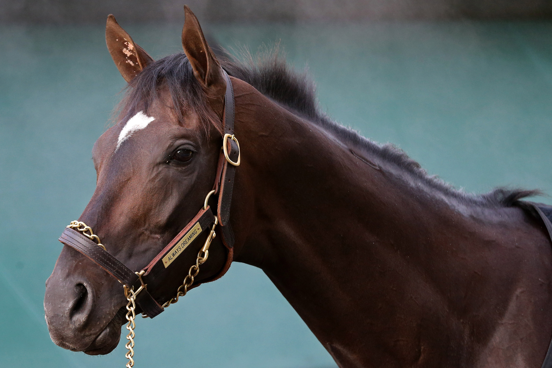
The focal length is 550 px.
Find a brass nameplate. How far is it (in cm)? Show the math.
Location: (181, 245)
Edges: (163, 265), (200, 225)
Span in the image = sqrt((200 - 163)^2 + (265 - 225)^2) = 54 px
Actual span: about 9.5 cm
Depth = focal length * actual span / span in the image = 550 * 9.5 / 54 = 96.8 cm
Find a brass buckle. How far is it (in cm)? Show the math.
Location: (226, 149)
Edges: (227, 133), (235, 165)
Span in the image = sqrt((235 - 227)^2 + (165 - 133)^2) = 33 px
Actual span: about 6.2 cm
Depth = focal length * actual span / span in the image = 550 * 6.2 / 33 = 103.3 cm
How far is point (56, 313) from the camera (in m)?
0.891
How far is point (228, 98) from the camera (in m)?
1.046
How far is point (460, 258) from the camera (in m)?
1.167
